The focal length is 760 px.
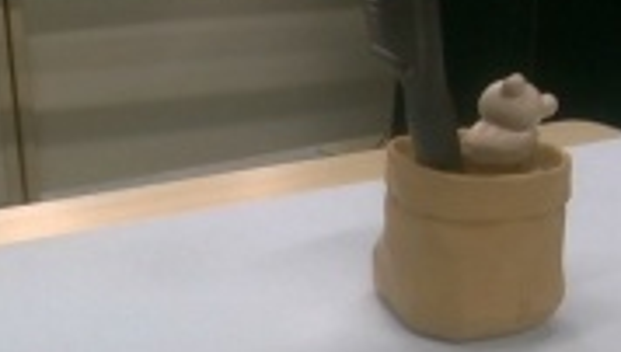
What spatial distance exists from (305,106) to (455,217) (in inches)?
60.62

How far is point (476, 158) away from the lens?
0.357 metres

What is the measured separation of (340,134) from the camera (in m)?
1.930

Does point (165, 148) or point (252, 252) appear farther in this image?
point (165, 148)

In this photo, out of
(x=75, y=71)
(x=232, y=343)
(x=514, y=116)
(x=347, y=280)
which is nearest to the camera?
(x=232, y=343)

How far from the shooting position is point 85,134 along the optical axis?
1543mm

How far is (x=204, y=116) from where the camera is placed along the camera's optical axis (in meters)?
1.688

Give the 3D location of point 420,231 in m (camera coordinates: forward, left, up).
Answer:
(0.320, -0.045, -0.024)

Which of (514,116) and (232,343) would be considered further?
(514,116)

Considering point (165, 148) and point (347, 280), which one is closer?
point (347, 280)

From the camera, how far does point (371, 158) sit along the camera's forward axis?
24.43 inches

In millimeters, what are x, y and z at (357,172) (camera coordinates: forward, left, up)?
(589, -34, 2)

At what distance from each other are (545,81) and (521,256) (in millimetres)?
1346

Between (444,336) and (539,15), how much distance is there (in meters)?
1.348

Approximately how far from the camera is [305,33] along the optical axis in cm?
177.3

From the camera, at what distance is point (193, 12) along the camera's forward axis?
1596 mm

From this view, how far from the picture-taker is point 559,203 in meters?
0.327

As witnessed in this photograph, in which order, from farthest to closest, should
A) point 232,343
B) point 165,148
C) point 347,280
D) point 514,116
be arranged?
point 165,148 > point 347,280 > point 514,116 > point 232,343

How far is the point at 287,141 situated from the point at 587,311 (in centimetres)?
149.3

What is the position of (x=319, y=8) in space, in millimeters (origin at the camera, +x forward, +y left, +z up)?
(1771, -14, 375)

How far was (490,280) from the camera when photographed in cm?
32.1

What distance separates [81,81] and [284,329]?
1278mm

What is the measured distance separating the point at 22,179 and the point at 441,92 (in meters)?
1.341
